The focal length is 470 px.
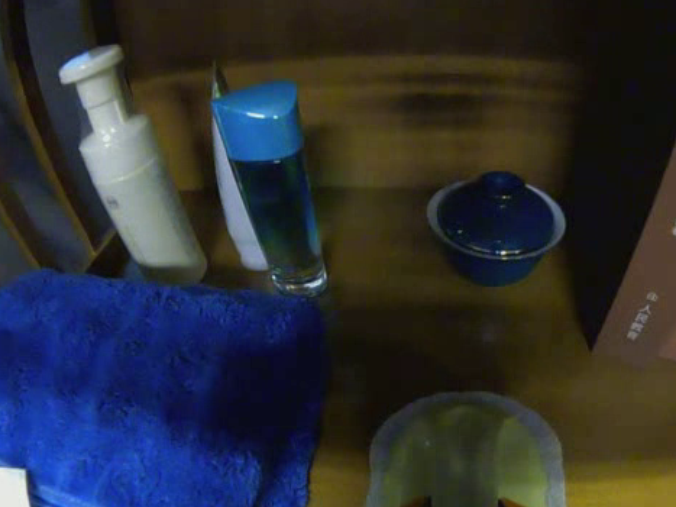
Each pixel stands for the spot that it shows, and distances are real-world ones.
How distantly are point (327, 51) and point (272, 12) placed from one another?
0.168 feet

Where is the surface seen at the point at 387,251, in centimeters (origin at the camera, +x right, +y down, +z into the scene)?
(3.1, -0.2, 30.7)

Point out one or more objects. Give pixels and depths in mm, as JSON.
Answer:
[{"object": "blue cap", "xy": [261, 123], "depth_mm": 201}, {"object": "folded blue towel", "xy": [126, 436], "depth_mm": 156}, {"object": "white pump bottle", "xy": [133, 174], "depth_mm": 243}, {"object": "small dark blue lidded bowl", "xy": [495, 231], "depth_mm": 234}]

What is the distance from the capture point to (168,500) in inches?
5.28

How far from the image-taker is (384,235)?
31.9 cm

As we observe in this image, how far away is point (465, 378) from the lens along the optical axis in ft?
0.732

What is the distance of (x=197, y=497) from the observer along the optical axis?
0.135 metres

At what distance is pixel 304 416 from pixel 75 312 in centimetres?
12.5

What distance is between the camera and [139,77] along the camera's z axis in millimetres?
327

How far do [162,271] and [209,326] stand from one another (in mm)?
116

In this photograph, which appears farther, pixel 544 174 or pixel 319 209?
pixel 319 209

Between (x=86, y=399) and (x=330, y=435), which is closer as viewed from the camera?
(x=86, y=399)

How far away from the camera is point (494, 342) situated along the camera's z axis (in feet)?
0.778

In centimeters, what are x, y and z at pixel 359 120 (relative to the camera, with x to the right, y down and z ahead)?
(1.1, -10.6, 32.2)

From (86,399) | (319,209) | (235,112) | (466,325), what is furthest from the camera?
(319,209)

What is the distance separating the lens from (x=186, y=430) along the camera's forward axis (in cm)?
15.6

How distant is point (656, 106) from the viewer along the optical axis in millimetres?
153

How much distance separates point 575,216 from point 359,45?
0.201m
